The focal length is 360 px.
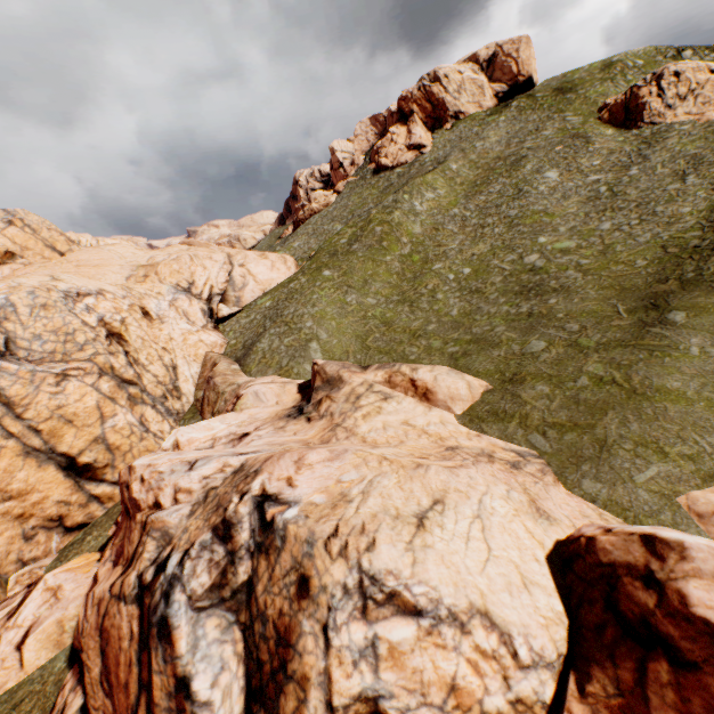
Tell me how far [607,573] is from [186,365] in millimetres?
32502

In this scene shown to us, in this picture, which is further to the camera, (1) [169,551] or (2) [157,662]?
(1) [169,551]

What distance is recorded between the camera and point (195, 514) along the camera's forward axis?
40.5ft

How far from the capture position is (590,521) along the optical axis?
466 inches

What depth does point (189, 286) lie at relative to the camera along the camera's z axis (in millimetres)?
38302

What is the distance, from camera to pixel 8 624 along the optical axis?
17009 mm

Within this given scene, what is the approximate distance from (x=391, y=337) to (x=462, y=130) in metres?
57.0

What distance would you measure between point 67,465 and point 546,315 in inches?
1255

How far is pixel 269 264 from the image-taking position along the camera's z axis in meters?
46.8

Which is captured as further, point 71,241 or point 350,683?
point 71,241

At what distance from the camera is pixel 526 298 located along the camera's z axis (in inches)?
1067

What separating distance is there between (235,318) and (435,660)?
123ft

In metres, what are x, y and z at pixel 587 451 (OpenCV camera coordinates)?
(9.16, 3.73, 14.47)

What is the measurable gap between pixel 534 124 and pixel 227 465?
67.8 m

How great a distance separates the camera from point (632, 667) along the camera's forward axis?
7.03 meters

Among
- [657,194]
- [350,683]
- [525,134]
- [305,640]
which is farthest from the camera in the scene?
[525,134]

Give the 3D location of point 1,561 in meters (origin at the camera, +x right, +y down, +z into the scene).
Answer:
(-19.85, 11.43, 20.36)

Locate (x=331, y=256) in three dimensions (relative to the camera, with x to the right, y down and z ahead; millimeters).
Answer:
(-3010, -11839, 42816)

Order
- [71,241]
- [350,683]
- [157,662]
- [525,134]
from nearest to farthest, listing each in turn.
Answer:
[350,683] → [157,662] → [71,241] → [525,134]

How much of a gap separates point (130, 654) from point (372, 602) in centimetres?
823

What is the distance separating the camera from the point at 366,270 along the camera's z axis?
1527 inches

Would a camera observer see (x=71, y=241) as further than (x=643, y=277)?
Yes

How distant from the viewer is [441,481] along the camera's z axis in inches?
417
